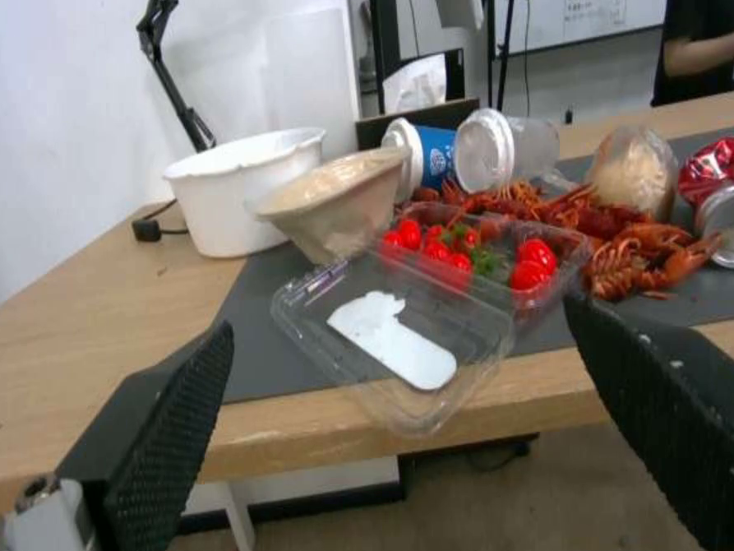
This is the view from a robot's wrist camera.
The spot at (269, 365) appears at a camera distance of 0.306 m.
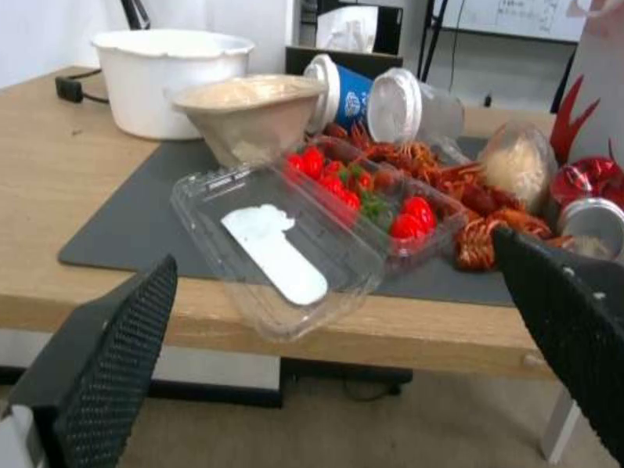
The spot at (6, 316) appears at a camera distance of 0.251 m.
